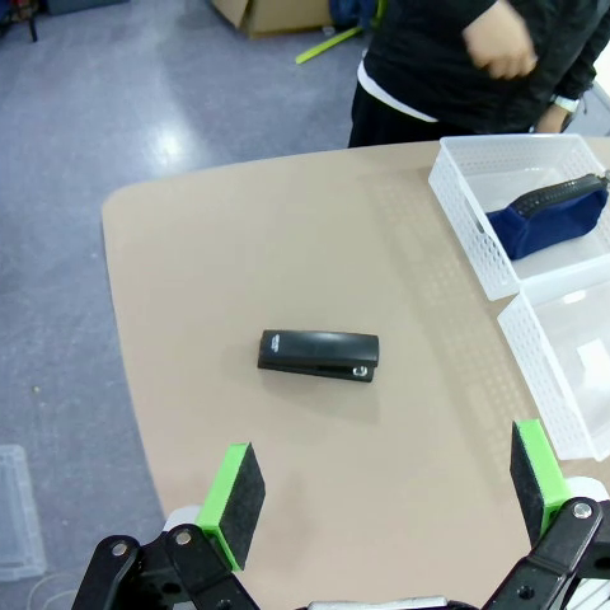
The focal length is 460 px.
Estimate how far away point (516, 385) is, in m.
0.522
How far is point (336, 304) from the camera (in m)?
0.507
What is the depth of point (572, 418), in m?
0.449
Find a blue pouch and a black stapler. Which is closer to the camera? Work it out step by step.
Blue pouch: at (554, 215), depth ≈ 56.7 cm
Black stapler: at (323, 355), depth ≈ 42.7 cm
Depths: 42.7 < 56.7
Closer: black stapler
